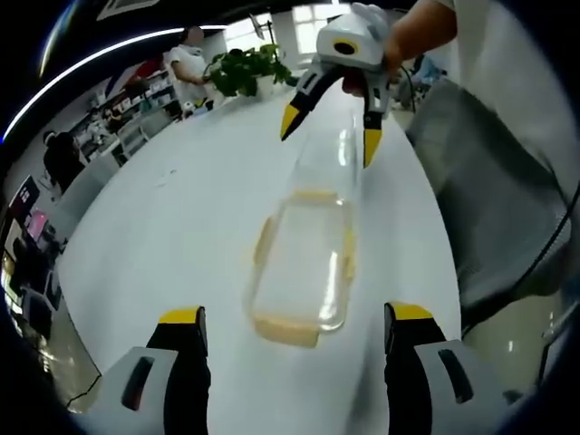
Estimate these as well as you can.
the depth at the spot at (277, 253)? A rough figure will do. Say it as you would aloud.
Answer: Twenty-three centimetres.
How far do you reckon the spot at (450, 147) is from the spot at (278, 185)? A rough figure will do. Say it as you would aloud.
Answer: Thirty-five centimetres.
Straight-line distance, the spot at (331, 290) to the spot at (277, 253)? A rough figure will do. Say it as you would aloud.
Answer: Eight centimetres.
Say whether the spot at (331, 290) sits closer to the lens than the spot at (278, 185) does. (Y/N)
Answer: Y.
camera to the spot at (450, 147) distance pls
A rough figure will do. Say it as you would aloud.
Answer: Twenty-seven centimetres.
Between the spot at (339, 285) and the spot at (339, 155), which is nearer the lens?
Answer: The spot at (339, 285).
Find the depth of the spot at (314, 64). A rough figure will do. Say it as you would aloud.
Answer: Nineteen centimetres.
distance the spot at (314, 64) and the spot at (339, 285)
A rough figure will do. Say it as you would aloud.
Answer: Twenty-seven centimetres.
